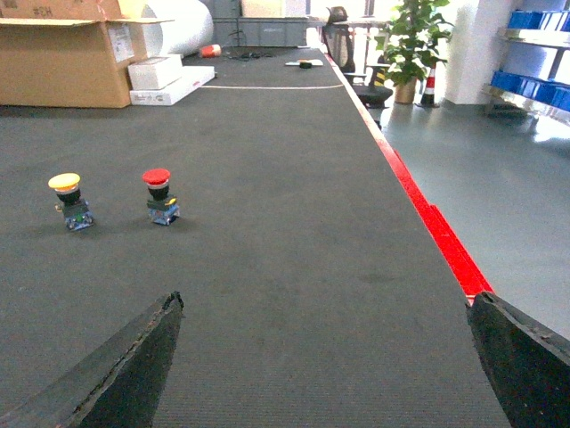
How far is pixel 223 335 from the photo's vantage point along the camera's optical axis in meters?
0.364

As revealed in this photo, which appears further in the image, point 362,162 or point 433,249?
point 362,162

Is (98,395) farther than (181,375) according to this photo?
No

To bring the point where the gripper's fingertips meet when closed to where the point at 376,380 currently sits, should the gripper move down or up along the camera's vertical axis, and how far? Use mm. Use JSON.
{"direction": "down", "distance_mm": 121}

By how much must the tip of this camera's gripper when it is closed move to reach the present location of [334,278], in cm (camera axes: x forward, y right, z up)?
(34.1, 4.5, -4.7)

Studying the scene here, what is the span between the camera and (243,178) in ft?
2.297

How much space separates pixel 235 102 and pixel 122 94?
0.356 meters

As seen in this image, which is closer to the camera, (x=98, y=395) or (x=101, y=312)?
(x=98, y=395)

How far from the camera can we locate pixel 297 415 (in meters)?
0.298

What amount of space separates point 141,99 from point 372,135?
2.508ft

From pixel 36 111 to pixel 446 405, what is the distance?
1.316m

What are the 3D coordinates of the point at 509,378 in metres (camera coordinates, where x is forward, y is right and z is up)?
(0.081, 0.050, -0.036)

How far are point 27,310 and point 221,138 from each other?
611mm

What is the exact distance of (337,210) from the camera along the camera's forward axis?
0.593 metres

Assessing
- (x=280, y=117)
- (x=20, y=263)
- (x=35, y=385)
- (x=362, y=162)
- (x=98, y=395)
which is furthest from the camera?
(x=280, y=117)

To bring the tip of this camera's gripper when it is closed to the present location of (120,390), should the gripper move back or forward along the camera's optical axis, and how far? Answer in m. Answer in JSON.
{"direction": "back", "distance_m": 0.031}

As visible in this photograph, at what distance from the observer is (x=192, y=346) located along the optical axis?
353 millimetres

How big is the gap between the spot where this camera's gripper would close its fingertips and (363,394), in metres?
0.254

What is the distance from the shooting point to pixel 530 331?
0.084 m

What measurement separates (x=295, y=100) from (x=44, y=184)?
33.13 inches

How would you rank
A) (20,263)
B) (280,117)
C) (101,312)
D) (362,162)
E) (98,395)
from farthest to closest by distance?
(280,117) → (362,162) → (20,263) → (101,312) → (98,395)

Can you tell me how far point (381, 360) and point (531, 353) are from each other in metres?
0.289

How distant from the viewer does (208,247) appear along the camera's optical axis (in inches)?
19.41

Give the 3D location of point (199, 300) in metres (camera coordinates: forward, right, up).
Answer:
(0.406, -0.104, -0.089)

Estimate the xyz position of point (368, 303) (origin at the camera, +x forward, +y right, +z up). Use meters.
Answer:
(0.406, 0.088, -0.093)

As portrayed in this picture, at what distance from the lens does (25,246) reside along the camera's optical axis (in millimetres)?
491

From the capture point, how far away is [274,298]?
411 mm
